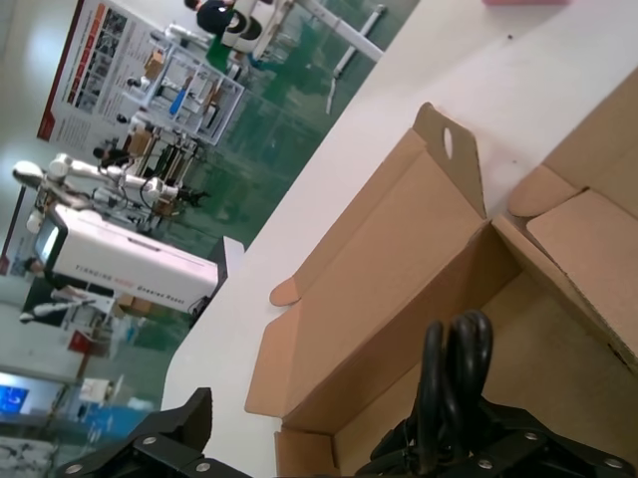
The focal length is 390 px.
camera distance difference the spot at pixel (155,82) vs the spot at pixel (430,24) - 5.13 m
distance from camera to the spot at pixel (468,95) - 0.37 m
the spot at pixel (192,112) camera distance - 5.77 m
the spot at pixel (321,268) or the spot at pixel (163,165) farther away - the spot at pixel (163,165)
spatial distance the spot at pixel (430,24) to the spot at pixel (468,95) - 0.17 m
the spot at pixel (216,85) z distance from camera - 5.63 m
